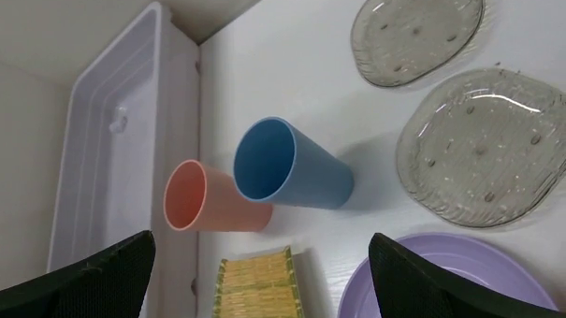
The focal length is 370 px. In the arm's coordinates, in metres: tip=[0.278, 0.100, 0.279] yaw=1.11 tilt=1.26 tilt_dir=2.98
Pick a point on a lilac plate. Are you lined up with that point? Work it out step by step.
Lilac plate: pixel (467, 256)
Going straight down, the gripper lands at: (463, 272)
Gap right in the picture ≈ 0.009 m
Gap up in the picture ≈ 0.012 m
Picture right, in the arm's axes = (cos(yaw), sin(yaw)) = (cos(1.11), sin(1.11)) = (0.445, 0.896)
Picture up, in the arm's axes = (-sin(yaw), cos(yaw)) = (-0.896, 0.445)
Move = gap right * picture right + gap up * picture up = 0.009 * (0.445, 0.896) + 0.012 * (-0.896, 0.445) = (-0.007, 0.013) m
Target = tip + move = (0.278, 0.100) + (-0.007, 0.013) = (0.271, 0.113) m
Distance to move = sqrt((-0.007)^2 + 0.013^2) = 0.015 m
Lined up (within 0.02 m)? 0.015 < 0.02, so yes
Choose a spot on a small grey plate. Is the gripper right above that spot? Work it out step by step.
Small grey plate: pixel (482, 149)
Going straight down, the gripper lands at: (463, 272)
Gap right in the picture ≈ 0.032 m
Gap up in the picture ≈ 0.114 m
Picture right, in the arm's axes = (cos(yaw), sin(yaw)) = (cos(1.11), sin(1.11)) = (0.445, 0.896)
Picture up, in the arm's axes = (-sin(yaw), cos(yaw)) = (-0.896, 0.445)
Move = gap right * picture right + gap up * picture up = 0.032 * (0.445, 0.896) + 0.114 * (-0.896, 0.445) = (-0.088, 0.079) m
Target = tip + move = (0.278, 0.100) + (-0.088, 0.079) = (0.190, 0.179) m
Distance to move = sqrt((-0.088)^2 + 0.079^2) = 0.118 m
Lined up (within 0.02 m)? 0.118 >= 0.02, so no
